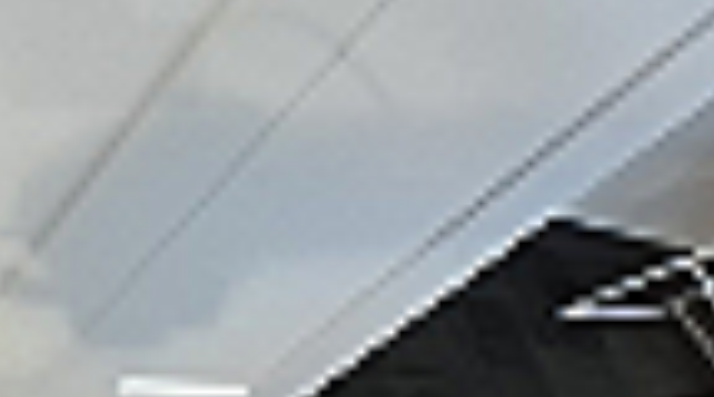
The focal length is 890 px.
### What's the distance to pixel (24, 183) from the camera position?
approx. 653 mm

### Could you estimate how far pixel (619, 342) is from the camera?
approx. 2163 mm

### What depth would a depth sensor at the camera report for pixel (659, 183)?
approx. 2124 mm

